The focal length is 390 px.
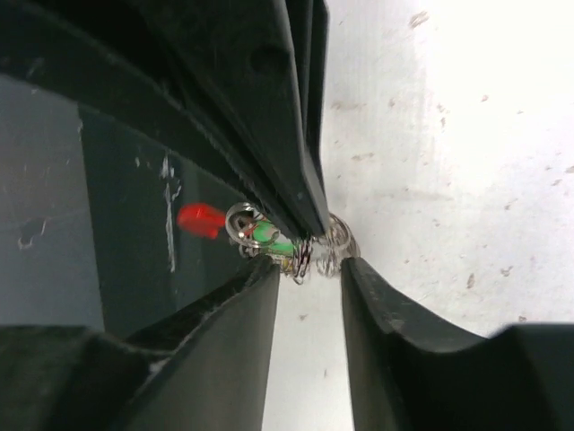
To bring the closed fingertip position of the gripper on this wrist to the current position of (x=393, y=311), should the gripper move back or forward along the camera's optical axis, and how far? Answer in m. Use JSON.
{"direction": "back", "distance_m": 0.061}

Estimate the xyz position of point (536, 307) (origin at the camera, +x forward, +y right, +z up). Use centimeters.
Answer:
(25.3, 17.1, -6.3)

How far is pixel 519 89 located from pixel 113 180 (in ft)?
0.960

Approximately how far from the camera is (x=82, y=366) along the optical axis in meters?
0.039

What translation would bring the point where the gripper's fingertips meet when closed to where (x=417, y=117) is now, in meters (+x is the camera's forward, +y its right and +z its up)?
(0.095, 0.076, 0.081)

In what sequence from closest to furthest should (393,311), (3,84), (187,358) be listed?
1. (187,358)
2. (393,311)
3. (3,84)

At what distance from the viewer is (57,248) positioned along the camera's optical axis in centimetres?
34.0

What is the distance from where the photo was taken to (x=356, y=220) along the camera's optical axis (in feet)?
0.888

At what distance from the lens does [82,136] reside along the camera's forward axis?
1.014ft

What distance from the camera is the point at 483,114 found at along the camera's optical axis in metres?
0.234

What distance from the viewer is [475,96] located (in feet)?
0.764

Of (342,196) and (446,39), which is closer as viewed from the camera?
(446,39)

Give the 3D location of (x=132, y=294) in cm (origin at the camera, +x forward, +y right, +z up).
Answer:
(33.2, -12.7, -6.5)

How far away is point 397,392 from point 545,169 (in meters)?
0.226

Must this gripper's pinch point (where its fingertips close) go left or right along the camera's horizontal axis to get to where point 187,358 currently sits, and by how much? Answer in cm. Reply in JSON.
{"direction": "left", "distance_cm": 2.3}

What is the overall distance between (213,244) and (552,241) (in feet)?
0.777

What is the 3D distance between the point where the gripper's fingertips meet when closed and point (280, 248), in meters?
0.029

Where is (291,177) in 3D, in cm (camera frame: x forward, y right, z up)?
(10.8, 0.1, 1.1)

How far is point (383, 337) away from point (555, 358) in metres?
0.050

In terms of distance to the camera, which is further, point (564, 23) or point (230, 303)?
point (564, 23)

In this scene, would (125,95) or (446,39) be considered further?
(446,39)

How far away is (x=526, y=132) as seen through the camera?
0.755 feet

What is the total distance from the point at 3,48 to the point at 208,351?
58 millimetres

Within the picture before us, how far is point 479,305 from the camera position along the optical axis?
0.262 meters

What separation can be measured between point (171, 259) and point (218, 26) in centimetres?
26.7

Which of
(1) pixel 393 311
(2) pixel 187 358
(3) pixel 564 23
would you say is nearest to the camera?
(2) pixel 187 358

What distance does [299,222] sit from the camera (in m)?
0.131
